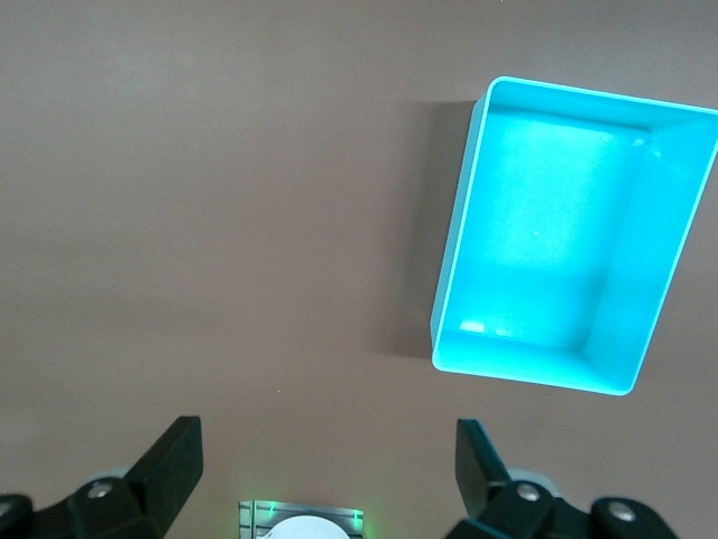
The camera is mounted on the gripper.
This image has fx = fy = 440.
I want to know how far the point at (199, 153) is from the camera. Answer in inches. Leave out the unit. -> 21.6
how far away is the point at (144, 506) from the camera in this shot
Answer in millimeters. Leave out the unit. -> 112
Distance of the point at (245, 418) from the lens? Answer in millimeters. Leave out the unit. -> 645
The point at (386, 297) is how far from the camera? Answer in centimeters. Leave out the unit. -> 59.1
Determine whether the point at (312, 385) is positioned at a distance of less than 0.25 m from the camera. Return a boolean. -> False
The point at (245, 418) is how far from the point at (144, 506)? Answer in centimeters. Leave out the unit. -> 56.8
